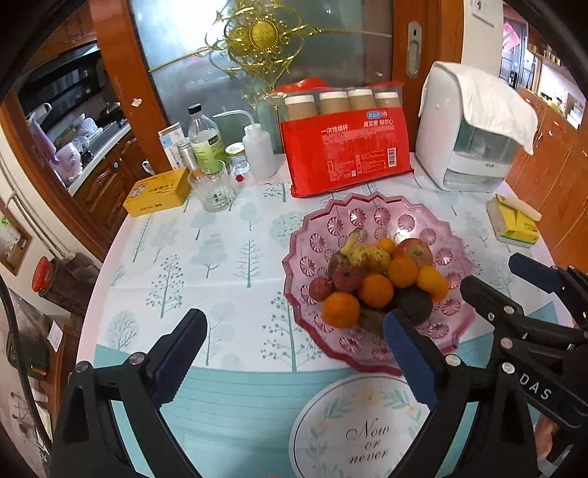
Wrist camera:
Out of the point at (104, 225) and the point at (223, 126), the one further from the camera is the point at (104, 225).
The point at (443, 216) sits 39 centimetres from the camera.
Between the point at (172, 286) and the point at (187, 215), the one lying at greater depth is the point at (187, 215).
